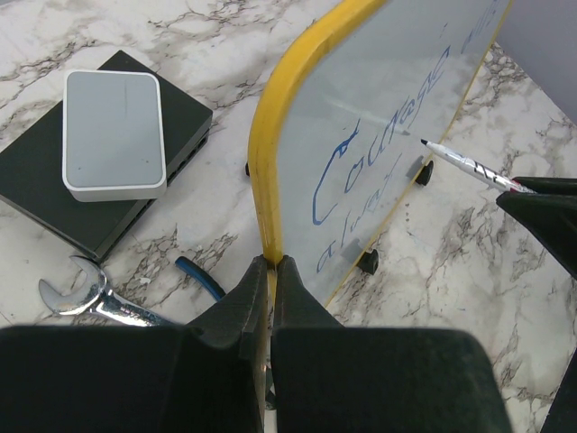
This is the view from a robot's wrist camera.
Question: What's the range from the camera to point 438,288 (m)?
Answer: Depth: 0.396m.

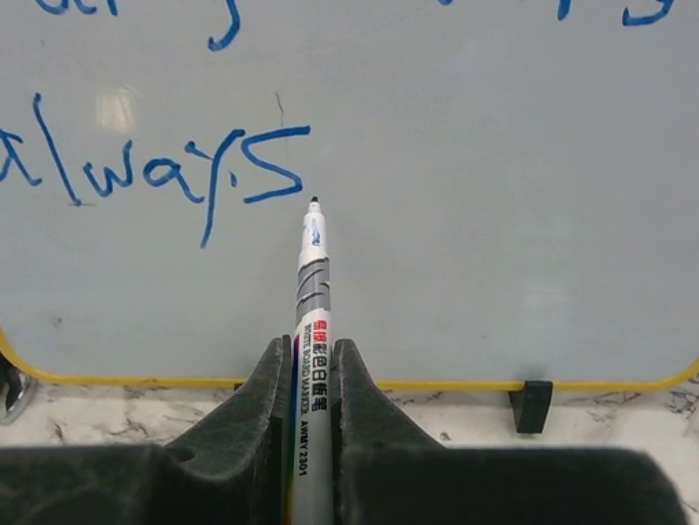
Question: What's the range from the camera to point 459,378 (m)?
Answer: Depth: 0.266m.

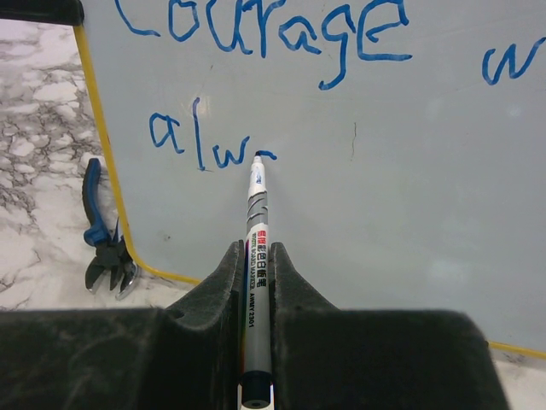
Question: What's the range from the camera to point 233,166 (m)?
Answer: Depth: 0.203m.

